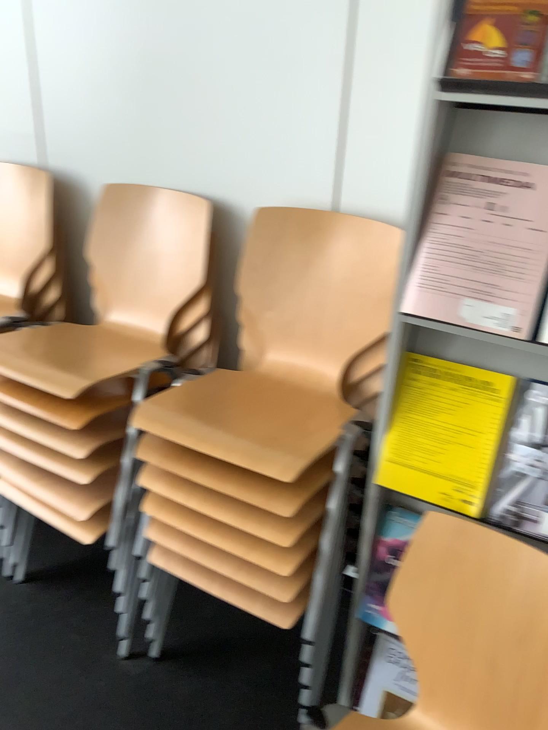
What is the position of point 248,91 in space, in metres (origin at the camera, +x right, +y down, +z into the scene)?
(-0.06, -0.68, 1.54)

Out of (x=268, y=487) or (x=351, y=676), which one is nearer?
(x=268, y=487)

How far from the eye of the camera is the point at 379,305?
142cm

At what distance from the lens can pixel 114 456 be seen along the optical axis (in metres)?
1.54

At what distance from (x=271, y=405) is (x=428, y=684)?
2.11 ft

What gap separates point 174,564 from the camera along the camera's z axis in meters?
1.49

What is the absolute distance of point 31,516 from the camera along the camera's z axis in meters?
1.94

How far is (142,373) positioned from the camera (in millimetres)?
1574

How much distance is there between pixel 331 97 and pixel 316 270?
410 mm

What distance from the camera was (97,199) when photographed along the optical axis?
74.6 inches

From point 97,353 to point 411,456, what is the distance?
0.88 m

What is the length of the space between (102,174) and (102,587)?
51.5 inches

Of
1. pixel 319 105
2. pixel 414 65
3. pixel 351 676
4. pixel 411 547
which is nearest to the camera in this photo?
pixel 414 65

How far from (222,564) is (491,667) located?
0.60 m

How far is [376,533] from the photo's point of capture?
1.32 meters

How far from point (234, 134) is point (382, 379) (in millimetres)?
752

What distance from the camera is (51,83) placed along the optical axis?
1803mm

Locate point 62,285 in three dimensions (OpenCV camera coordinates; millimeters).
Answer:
(-698, -239, 2018)

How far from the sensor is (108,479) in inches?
61.1

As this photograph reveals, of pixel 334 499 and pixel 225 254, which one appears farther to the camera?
pixel 225 254

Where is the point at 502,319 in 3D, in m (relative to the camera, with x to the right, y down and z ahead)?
(0.37, -0.06, 0.99)

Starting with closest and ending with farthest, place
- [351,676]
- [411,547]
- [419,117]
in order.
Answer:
1. [419,117]
2. [411,547]
3. [351,676]

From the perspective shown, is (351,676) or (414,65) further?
(351,676)
